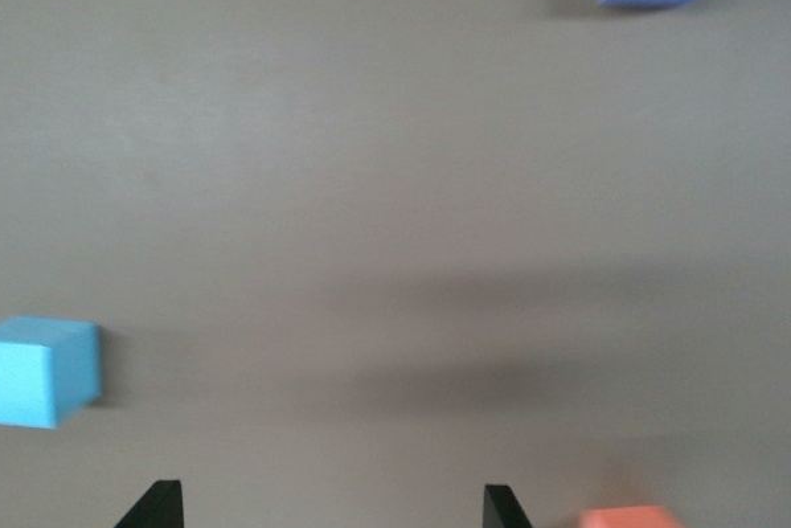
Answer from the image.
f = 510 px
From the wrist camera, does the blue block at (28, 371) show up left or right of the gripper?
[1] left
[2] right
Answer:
1
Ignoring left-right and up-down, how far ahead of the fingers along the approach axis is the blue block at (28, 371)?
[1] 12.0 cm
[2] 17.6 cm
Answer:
2
